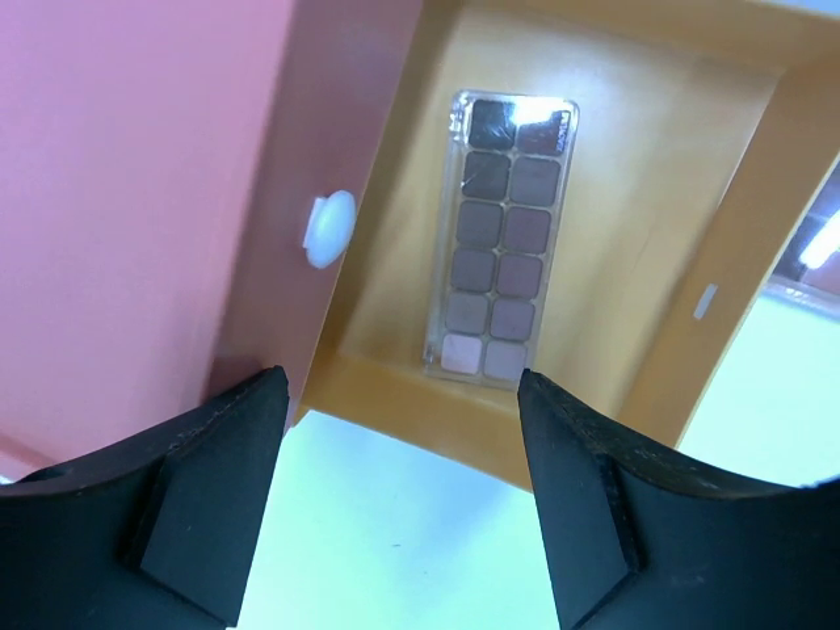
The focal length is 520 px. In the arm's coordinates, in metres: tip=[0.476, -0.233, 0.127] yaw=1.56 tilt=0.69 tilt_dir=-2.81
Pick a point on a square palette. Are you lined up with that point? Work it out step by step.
Square palette: at (508, 141)
Going straight down, the gripper lands at: (467, 304)
Gap right in the picture ≈ 0.018 m
Gap up in the picture ≈ 0.075 m
Picture right, in the arm's axes = (cos(yaw), sin(yaw)) = (cos(1.56), sin(1.56)) = (0.011, 1.000)
Picture up, in the arm's axes = (-sin(yaw), cos(yaw)) = (-1.000, 0.011)
Move = gap right × picture right + gap up × picture up = 0.018 × (0.011, 1.000) + 0.075 × (-1.000, 0.011) = (-0.075, 0.019) m
New position = tip + move = (0.476, -0.233) + (-0.075, 0.019) = (0.401, -0.214) m
Length of the move = √((-0.075)² + 0.019²) = 0.077 m
Lined up (within 0.02 m)? 0.077 ≥ 0.02, so no
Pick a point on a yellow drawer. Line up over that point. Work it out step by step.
Yellow drawer: at (706, 147)
Going straight down, the gripper lands at: (467, 304)
Gap right in the picture ≈ 0.099 m
Gap up in the picture ≈ 0.071 m
Picture right, in the arm's axes = (cos(yaw), sin(yaw)) = (cos(1.56), sin(1.56)) = (0.011, 1.000)
Picture up, in the arm's axes = (-sin(yaw), cos(yaw)) = (-1.000, 0.011)
Move = gap right × picture right + gap up × picture up = 0.099 × (0.011, 1.000) + 0.071 × (-1.000, 0.011) = (-0.070, 0.100) m
New position = tip + move = (0.476, -0.233) + (-0.070, 0.100) = (0.406, -0.133) m
Length of the move = √((-0.070)² + 0.100²) = 0.122 m
Lined up before moving (within 0.02 m)? 0.122 ≥ 0.02, so no
